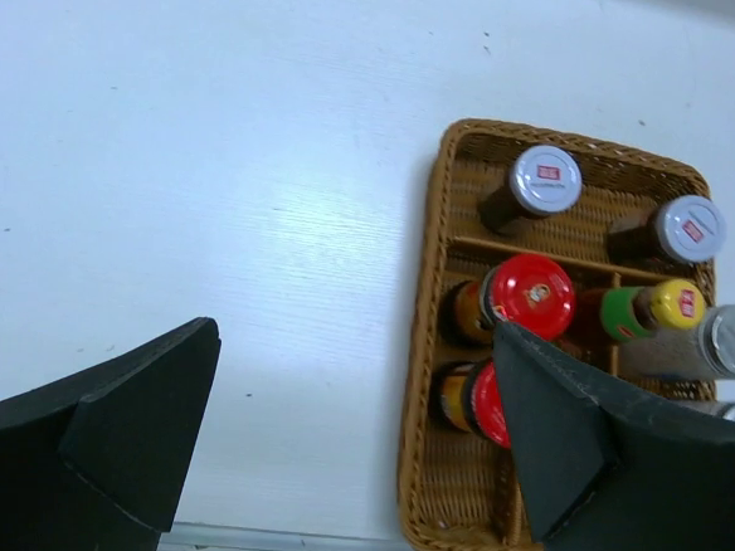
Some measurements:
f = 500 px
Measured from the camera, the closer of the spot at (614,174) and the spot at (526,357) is the spot at (526,357).
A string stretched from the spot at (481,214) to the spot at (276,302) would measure 22.7 centimetres.
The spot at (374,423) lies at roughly 46.8 centimetres from the camera.
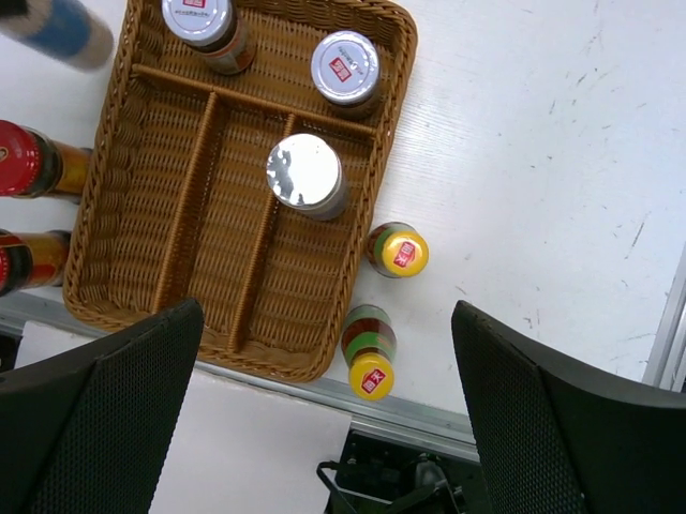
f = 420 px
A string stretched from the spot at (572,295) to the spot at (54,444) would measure 51.3 centimetres.
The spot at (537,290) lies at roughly 48.0 centimetres from the camera.
